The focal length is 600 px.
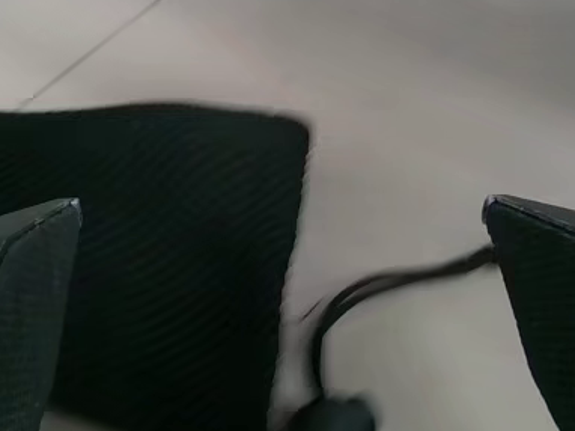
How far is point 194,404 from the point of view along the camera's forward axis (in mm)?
129

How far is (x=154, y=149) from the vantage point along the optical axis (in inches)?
6.38

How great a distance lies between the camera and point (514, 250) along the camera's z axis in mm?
98

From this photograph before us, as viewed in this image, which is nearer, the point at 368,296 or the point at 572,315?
the point at 572,315

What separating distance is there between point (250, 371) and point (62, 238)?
6.1 cm

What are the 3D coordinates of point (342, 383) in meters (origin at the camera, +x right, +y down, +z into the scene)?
(0.013, 0.040, 0.149)

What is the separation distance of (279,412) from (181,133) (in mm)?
78

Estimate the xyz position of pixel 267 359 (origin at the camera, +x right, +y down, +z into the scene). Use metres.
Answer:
(-0.005, 0.033, 0.138)

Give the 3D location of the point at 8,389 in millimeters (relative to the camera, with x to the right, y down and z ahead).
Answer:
(-33, 21, 69)

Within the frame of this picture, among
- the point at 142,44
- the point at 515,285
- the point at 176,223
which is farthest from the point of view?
the point at 142,44

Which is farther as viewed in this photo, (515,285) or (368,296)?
(368,296)

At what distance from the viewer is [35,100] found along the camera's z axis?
0.215 m

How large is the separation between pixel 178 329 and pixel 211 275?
1.6 centimetres

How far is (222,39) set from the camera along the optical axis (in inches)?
9.31

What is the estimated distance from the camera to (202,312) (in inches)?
5.47

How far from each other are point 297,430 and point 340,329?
0.030m

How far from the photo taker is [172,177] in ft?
0.516

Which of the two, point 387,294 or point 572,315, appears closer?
point 572,315

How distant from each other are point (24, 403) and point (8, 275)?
0.017 metres

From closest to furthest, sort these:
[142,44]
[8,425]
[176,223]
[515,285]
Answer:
1. [8,425]
2. [515,285]
3. [176,223]
4. [142,44]

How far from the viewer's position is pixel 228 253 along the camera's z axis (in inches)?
5.83

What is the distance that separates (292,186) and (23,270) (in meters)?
0.096

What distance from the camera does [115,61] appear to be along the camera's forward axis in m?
0.229
